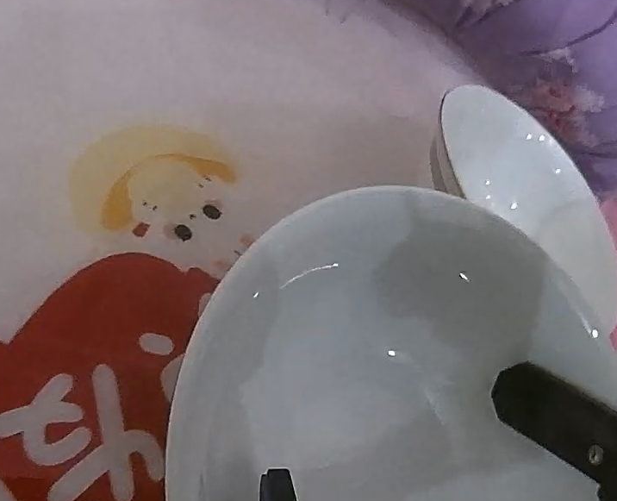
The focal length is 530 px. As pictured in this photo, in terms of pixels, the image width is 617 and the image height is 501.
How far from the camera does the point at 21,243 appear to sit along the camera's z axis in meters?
0.170

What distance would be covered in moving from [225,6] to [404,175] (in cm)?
13.8

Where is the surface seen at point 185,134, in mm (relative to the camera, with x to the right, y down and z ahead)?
(-50, -50, 230)

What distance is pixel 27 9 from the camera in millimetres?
228

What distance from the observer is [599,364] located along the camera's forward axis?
158mm

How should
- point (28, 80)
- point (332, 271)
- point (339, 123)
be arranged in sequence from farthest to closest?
point (339, 123) > point (28, 80) > point (332, 271)

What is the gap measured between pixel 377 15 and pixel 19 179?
49.2 cm

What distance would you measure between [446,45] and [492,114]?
0.332 meters

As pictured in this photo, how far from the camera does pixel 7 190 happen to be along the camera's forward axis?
0.579 feet

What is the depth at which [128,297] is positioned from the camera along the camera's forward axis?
0.587ft

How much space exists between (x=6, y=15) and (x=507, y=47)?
1.508 feet

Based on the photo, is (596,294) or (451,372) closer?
(451,372)

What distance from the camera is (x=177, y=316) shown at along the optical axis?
184mm

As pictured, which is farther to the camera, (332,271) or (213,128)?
(213,128)

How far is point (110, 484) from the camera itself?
0.475 ft

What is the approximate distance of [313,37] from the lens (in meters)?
0.321

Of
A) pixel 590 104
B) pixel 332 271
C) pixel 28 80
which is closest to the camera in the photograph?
pixel 332 271

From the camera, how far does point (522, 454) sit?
161 millimetres

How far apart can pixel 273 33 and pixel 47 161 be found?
6.49 inches

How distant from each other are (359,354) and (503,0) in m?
0.442

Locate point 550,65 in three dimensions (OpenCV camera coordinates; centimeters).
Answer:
(24.6, -19.2, 50.3)

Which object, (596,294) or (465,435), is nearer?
(465,435)

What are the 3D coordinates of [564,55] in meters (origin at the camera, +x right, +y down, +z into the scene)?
(0.254, -0.199, 0.484)
